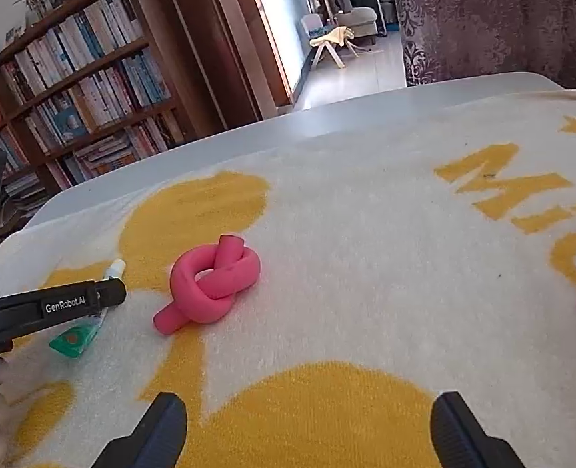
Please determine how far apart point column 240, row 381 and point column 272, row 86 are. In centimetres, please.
259.2 centimetres

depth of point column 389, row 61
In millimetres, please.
3103 millimetres

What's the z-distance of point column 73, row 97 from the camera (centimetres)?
136.2 centimetres

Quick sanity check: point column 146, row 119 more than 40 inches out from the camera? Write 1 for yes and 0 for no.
1

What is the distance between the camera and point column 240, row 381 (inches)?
7.4 inches

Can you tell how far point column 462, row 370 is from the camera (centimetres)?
15.4 centimetres

